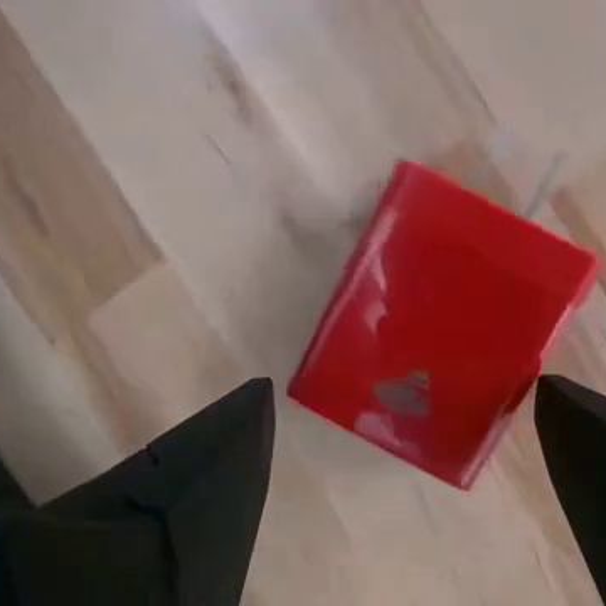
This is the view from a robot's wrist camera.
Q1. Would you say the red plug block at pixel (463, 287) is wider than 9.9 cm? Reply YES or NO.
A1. NO

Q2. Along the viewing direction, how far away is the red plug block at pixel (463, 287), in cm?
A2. 10.3

